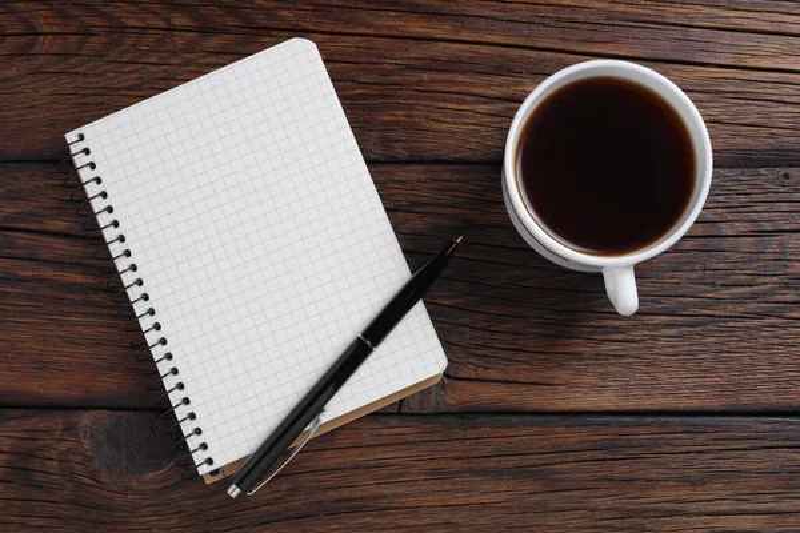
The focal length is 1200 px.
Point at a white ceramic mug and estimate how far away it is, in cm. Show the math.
Location: (607, 263)
Opposite edges: (615, 308), (628, 63)
Span in the image = sqrt((628 - 615)**2 + (308 - 63)**2) = 245 px
Actual span ~ 9.1 cm
Distance from the camera = focal length * actual span / span in the image = 1200 * 9.1 / 245 = 44.6 cm
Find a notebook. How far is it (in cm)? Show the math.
Location: (250, 247)
Opposite edges: (194, 83), (326, 427)
Span in the image = sqrt((326 - 194)**2 + (427 - 83)**2) = 368 px
Actual span ~ 14.9 cm
Distance from the camera = focal length * actual span / span in the image = 1200 * 14.9 / 368 = 48.6 cm
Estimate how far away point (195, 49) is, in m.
0.497
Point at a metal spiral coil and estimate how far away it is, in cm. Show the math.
Location: (130, 293)
Opposite edges: (68, 144), (212, 472)
Span in the image = sqrt((212 - 68)**2 + (472 - 144)**2) = 358 px
Actual span ~ 14.4 cm
Distance from the camera = focal length * actual span / span in the image = 1200 * 14.4 / 358 = 48.3 cm
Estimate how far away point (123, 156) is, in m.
0.485
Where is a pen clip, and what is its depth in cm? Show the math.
Location: (294, 452)
Opposite edges: (252, 495), (324, 409)
Span in the image = sqrt((324 - 252)**2 + (495 - 409)**2) = 112 px
Actual span ~ 4.5 cm
Distance from the camera = focal length * actual span / span in the image = 1200 * 4.5 / 112 = 48.2 cm
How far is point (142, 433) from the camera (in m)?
0.496
